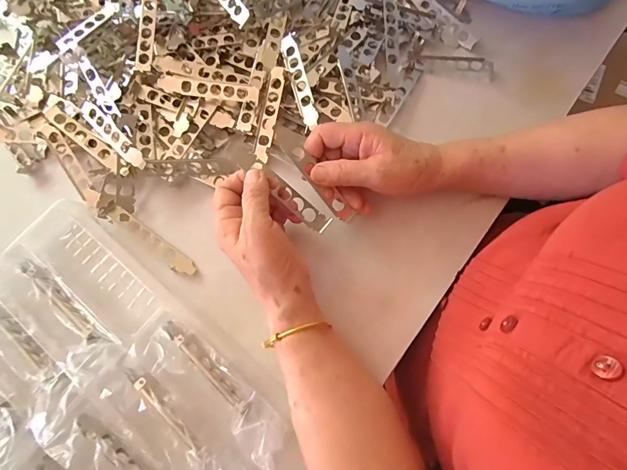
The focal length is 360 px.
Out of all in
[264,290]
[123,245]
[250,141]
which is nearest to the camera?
[264,290]

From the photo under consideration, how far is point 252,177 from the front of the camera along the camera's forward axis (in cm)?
33.3

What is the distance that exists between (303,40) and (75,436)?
0.478m

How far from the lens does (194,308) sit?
14.66 inches

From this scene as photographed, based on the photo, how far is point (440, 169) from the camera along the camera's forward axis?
35.0cm

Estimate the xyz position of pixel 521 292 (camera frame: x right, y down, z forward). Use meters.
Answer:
(0.147, 0.040, 0.251)

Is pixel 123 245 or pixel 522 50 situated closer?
pixel 123 245

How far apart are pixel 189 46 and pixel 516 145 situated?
0.377 metres

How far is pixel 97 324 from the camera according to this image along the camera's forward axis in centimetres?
35.1

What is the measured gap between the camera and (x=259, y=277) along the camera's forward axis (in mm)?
305

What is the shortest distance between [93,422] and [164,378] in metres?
0.081

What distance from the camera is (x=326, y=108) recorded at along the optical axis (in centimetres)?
42.1

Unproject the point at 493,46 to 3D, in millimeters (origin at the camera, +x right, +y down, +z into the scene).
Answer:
(231, -241, 457)

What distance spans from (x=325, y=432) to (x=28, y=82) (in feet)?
1.671

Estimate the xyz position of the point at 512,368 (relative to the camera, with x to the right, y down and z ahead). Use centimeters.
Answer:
(11.9, 8.0, 21.4)

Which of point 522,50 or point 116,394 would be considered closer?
point 116,394

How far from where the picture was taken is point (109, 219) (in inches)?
15.52

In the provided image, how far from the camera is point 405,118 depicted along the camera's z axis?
16.98 inches

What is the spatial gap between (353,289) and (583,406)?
0.233 m

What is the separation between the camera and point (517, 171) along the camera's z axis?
0.360 metres

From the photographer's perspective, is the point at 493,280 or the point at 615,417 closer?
the point at 615,417

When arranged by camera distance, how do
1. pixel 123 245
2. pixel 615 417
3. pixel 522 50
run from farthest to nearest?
pixel 522 50 → pixel 123 245 → pixel 615 417
